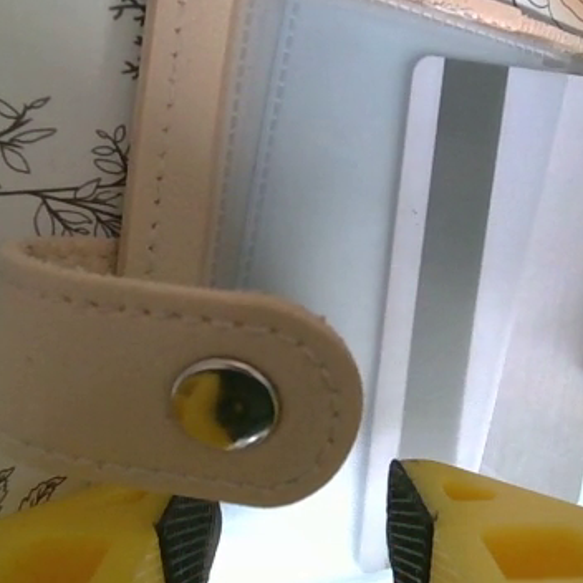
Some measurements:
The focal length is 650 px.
<question>What is the up/down distance the TCP must travel in the tool frame to align with the pale lilac-white credit card at <552, 269>? Use centimetres.</question>
<answer>up: 1.7</answer>
<question>What is the up/down distance the TCP must travel in the tool frame to align with the card holder at <303, 136>? Use centimetres.</question>
<answer>up: 4.7</answer>
<question>How far past the fingertips, in the pointing direction, is the card holder at <303, 136>? Use centimetres.</question>
<answer>1.7</answer>
